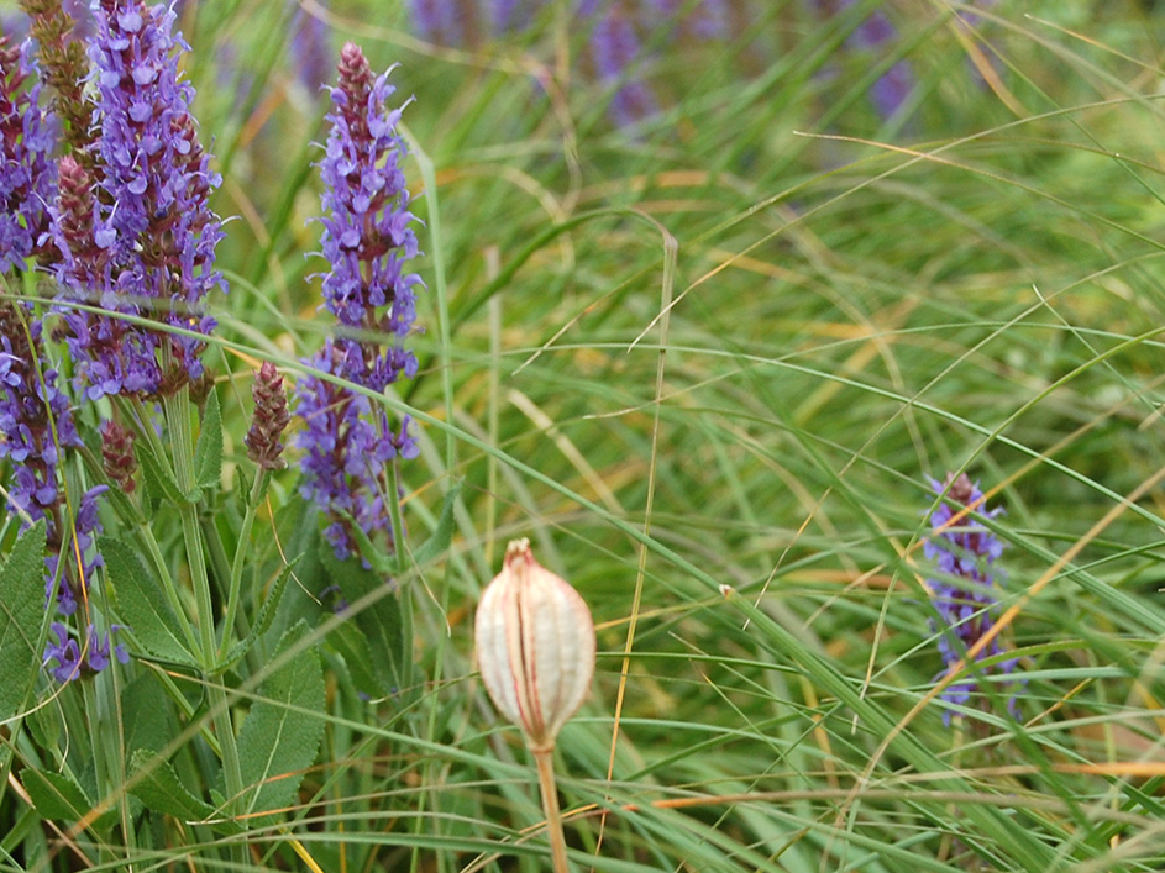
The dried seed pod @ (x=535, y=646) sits 15 inches from the camera.
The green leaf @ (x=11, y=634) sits 18 inches from the camera.
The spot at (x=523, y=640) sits 15 inches from the camera.
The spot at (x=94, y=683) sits 20 inches from the camera.
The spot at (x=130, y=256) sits 18 inches from the camera.
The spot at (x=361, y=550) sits 21 inches from the camera.
